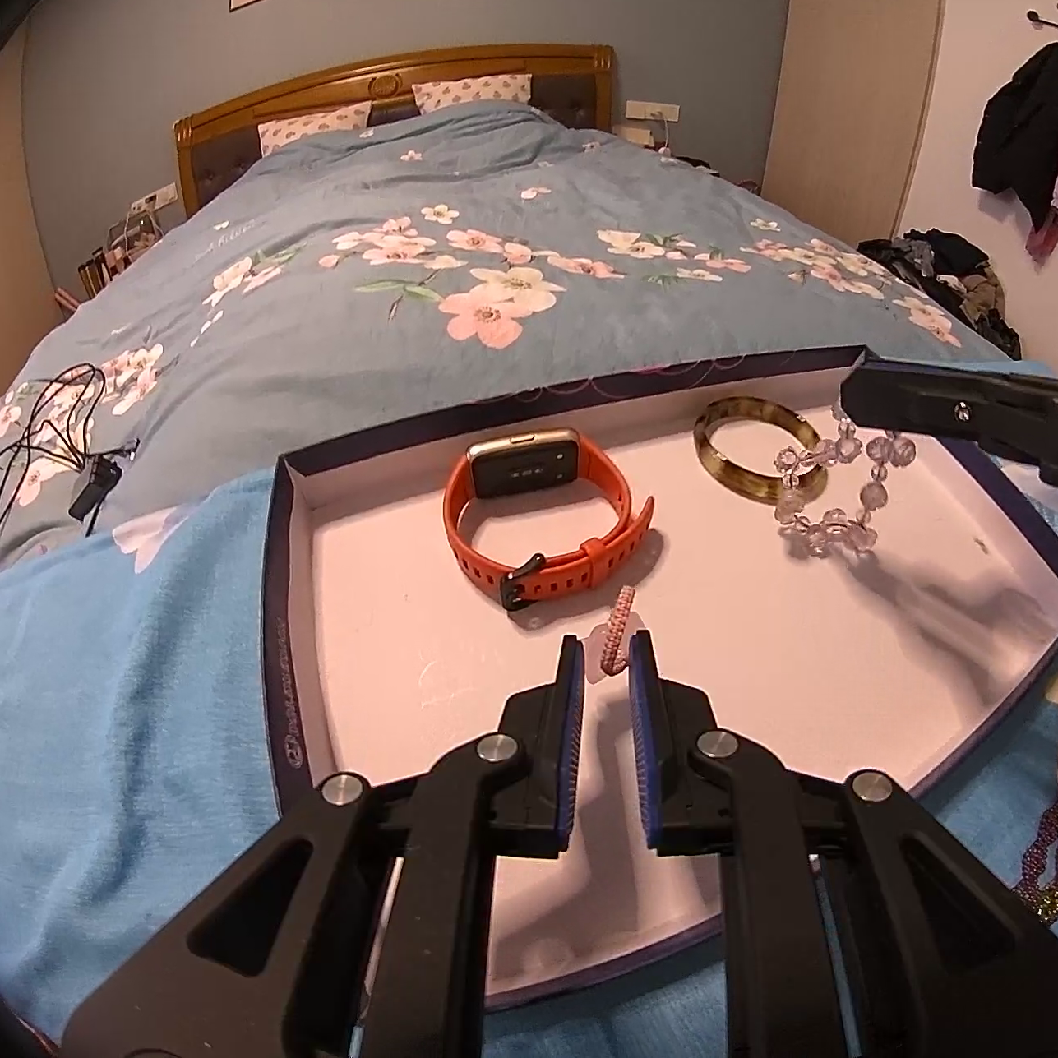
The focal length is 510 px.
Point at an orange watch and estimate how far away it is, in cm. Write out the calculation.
Location: (539, 459)
Endpoints: (468, 450), (604, 581)
Size in pixels = √((604 − 468)² + (581 − 450)²) = 189 px
Actual size ≈ 6.6 cm
Distance = focal length × actual size / size in pixels = 510 × 6.6 / 189 = 17.8 cm
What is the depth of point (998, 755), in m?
0.13
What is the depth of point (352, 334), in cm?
35.7
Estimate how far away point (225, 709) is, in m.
0.12
